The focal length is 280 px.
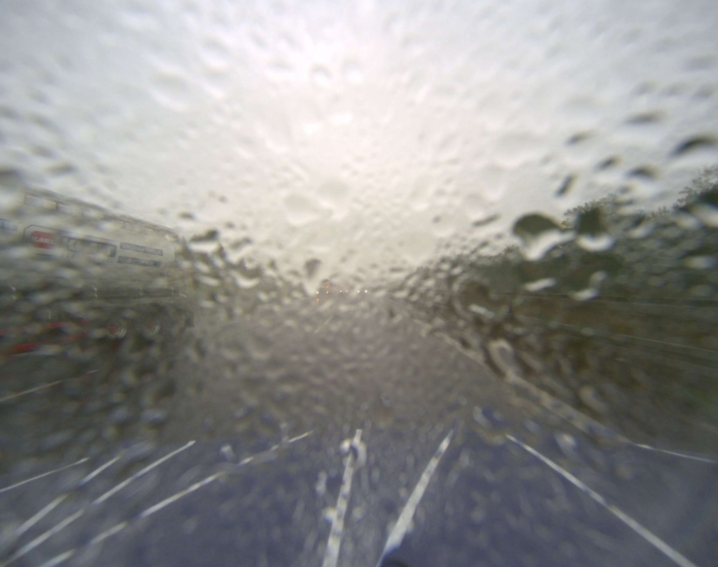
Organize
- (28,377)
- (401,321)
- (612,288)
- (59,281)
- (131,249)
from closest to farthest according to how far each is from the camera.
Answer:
(28,377) < (59,281) < (131,249) < (401,321) < (612,288)

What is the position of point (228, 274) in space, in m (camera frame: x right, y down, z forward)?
(-19.38, -1.29, 41.63)

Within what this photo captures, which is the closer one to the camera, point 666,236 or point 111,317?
point 111,317

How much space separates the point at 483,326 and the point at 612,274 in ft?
111

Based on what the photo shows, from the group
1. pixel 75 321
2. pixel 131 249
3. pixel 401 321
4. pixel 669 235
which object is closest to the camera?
pixel 75 321

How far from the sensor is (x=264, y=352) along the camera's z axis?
293 inches

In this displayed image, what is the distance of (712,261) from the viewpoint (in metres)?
24.0

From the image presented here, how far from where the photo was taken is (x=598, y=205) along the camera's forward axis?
3753 centimetres

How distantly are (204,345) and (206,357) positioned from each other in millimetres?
1685

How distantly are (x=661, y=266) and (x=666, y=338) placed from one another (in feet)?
105

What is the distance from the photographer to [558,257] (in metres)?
41.6

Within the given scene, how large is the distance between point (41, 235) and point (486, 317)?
11.0 metres

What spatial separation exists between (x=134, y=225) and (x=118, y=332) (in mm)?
3069

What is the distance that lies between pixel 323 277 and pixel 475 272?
133ft

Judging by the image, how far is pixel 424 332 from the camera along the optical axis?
31.4 feet

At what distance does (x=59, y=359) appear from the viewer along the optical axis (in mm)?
6118

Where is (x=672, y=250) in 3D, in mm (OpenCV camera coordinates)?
(29269, -3084, 26034)

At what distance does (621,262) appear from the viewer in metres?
31.1

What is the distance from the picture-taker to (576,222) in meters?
40.2

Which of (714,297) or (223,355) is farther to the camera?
(714,297)

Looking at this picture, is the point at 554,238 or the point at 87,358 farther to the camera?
the point at 554,238

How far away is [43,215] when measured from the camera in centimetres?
601

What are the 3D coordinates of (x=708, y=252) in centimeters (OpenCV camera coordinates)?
(3063, -266, 2440)
